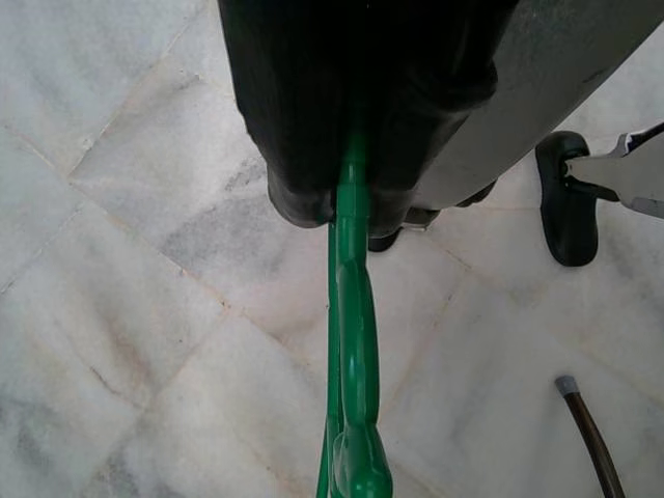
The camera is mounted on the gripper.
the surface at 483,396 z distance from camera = 570 millimetres
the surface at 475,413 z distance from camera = 568 millimetres
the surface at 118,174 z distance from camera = 610 millimetres
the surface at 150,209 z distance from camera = 605 millimetres
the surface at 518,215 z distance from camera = 596 millimetres
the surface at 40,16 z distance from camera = 626 millimetres
